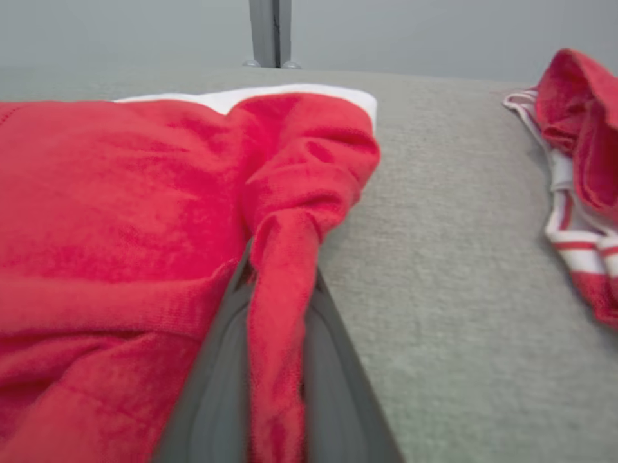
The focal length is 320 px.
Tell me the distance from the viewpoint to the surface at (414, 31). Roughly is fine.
48 cm.
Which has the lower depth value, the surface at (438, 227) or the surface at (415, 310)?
The surface at (415, 310).
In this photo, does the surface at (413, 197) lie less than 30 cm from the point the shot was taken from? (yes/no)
Yes.
